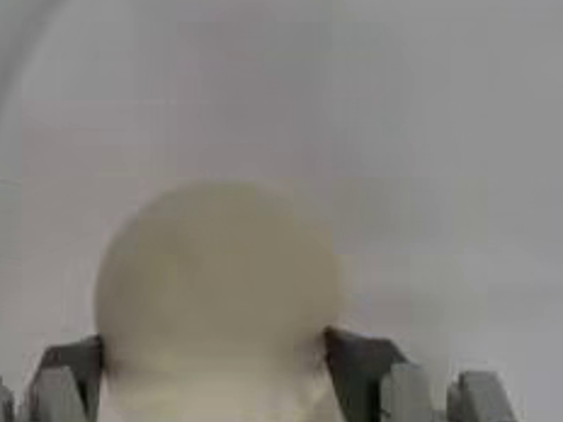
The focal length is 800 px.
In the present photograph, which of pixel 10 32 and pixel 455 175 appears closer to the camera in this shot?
pixel 10 32

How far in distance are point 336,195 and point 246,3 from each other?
0.248 feet

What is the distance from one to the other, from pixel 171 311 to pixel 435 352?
0.399 feet

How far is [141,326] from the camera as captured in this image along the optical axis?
0.229 m

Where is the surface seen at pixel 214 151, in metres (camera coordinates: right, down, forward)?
(-0.024, -0.021, 0.280)

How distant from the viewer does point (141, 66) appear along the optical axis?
26.8cm

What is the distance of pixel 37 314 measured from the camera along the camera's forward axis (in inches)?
10.62

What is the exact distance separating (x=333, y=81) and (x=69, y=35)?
94 millimetres

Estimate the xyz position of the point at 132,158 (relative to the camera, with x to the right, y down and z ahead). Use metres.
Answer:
(-0.052, -0.018, 0.273)

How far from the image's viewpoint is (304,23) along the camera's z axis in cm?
28.1

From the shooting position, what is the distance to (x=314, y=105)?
28.8 centimetres

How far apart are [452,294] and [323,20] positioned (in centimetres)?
11.3

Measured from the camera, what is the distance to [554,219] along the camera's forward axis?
31.6 centimetres

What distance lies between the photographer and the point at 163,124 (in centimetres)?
27.4

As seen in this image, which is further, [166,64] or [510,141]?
[510,141]

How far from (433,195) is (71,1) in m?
0.148

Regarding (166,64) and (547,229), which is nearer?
(166,64)

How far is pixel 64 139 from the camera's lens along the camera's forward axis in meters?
0.266

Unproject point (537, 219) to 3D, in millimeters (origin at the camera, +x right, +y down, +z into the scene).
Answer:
(95, 3, 315)

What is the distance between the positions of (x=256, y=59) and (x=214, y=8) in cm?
2.3

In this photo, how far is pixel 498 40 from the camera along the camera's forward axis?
30.1 centimetres
